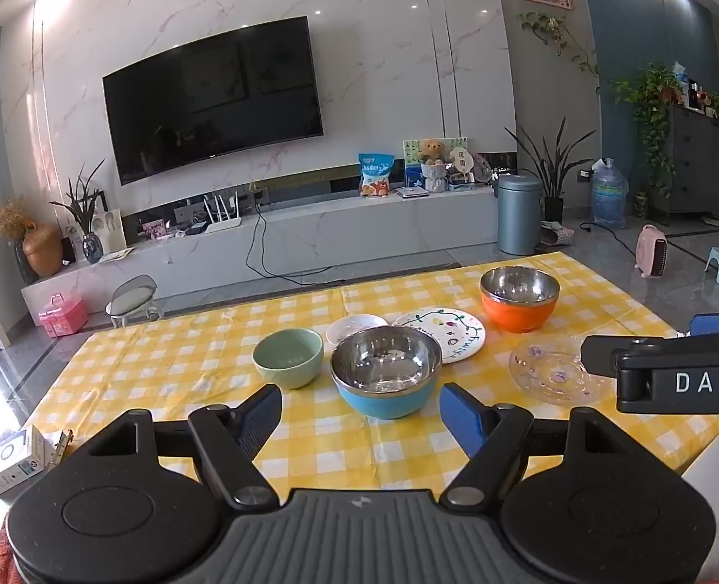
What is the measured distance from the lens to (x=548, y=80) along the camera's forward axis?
1811mm

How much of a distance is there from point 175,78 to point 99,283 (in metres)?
1.26

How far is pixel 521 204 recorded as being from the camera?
1.66 metres

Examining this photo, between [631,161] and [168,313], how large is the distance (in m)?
3.30

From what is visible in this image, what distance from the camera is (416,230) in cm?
188.6

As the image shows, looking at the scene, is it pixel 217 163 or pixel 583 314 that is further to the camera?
pixel 217 163

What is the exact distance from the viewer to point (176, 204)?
1.91 m

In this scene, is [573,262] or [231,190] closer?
[573,262]

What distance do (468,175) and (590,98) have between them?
118.6 centimetres

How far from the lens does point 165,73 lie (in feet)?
4.88

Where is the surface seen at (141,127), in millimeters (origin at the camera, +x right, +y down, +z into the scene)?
(-1201, -924, 1590)

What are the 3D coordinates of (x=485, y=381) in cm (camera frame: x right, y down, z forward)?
(16.2, 11.5, 43.5)

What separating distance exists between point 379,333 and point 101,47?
94.35 inches

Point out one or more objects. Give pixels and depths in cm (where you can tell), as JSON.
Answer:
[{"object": "small box", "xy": [17, 458]}, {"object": "blue steel-lined bowl", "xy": [386, 373], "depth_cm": 42.1}, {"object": "green bowl", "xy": [288, 358]}, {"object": "small white dish", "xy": [354, 326]}, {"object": "yellow checked tablecloth", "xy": [165, 364], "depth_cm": 55.6}, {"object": "painted white plate", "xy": [449, 332], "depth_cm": 53.7}]

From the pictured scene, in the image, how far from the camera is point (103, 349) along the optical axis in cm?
62.2

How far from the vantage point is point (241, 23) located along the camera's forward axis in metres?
1.50

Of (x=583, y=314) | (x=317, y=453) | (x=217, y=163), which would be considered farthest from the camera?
(x=217, y=163)

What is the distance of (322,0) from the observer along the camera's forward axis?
149.7 cm
